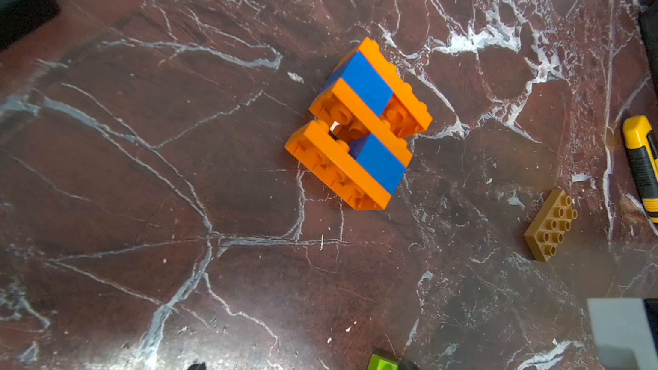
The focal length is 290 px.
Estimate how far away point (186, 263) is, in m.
0.155
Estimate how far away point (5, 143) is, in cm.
12.6
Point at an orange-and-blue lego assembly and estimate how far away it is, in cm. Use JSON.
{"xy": [371, 124], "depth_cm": 16.5}
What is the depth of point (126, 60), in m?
0.144
